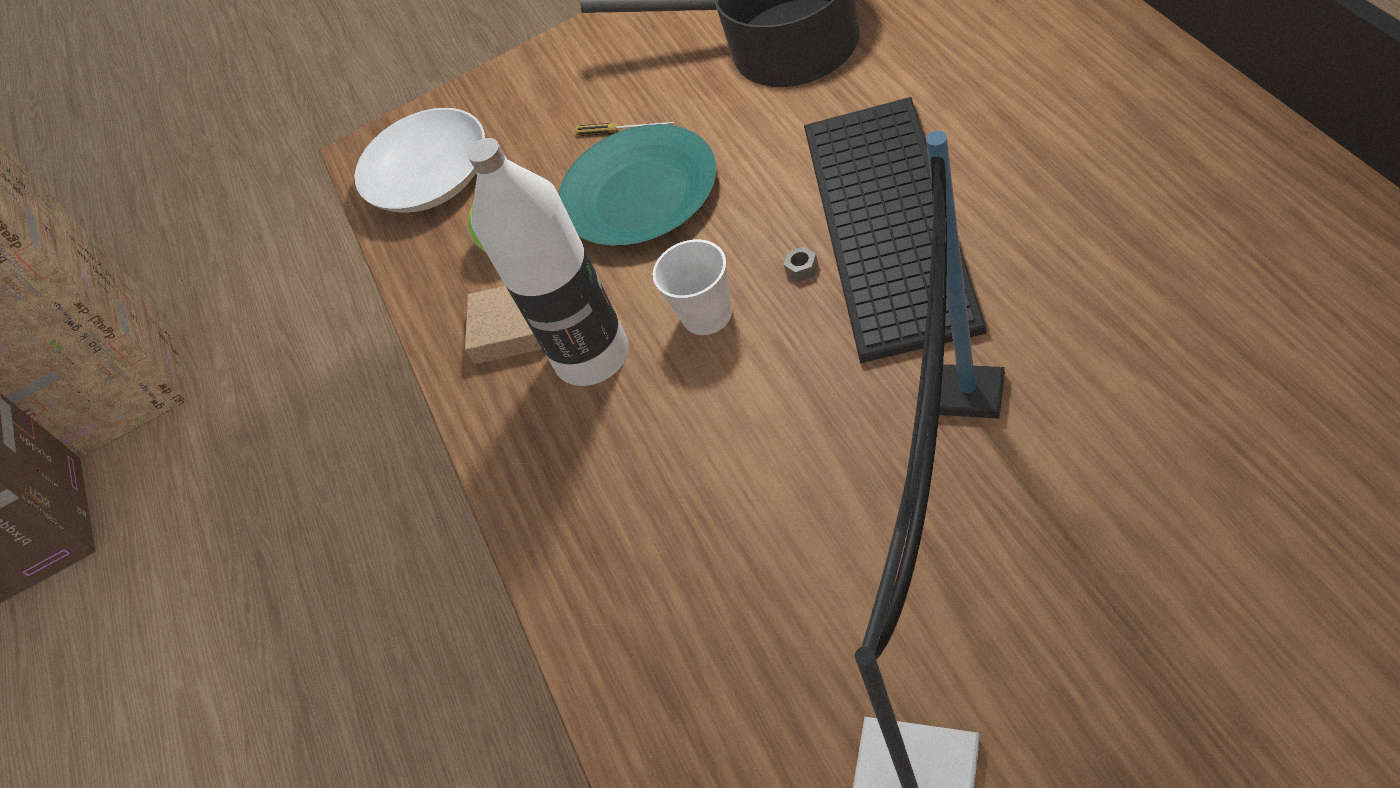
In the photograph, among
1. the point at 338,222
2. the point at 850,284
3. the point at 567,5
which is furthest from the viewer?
the point at 567,5

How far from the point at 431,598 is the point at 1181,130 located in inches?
52.06

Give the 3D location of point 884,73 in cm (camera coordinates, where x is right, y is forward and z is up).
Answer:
(22.5, 149.2, 39.1)

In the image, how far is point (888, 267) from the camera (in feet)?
4.249

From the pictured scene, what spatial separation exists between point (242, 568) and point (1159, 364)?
62.87 inches

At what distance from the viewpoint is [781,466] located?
120.5 centimetres

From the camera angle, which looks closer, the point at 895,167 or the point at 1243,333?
the point at 1243,333

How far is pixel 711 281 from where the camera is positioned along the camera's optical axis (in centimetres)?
133.4

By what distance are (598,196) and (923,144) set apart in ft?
1.287

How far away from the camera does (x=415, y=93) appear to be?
109.83 inches

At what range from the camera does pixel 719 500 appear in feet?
3.938

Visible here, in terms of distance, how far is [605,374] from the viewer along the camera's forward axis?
4.325ft

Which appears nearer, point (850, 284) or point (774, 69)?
point (850, 284)

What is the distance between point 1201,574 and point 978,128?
0.593 m

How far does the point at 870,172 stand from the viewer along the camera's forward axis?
138.0 centimetres

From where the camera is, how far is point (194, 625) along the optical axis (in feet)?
6.823

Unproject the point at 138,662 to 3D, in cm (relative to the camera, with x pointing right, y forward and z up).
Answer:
(-94.8, 206.4, -45.3)
